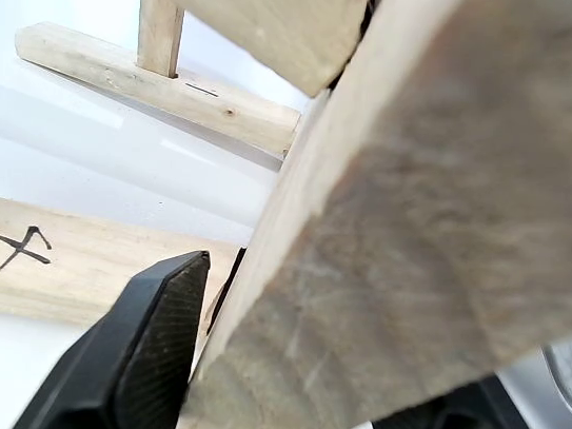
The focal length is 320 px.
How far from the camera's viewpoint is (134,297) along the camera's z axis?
6.6 cm

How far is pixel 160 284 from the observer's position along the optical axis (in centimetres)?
6.9

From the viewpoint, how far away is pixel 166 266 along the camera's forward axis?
2.96 inches

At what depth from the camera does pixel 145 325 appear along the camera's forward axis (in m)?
0.062
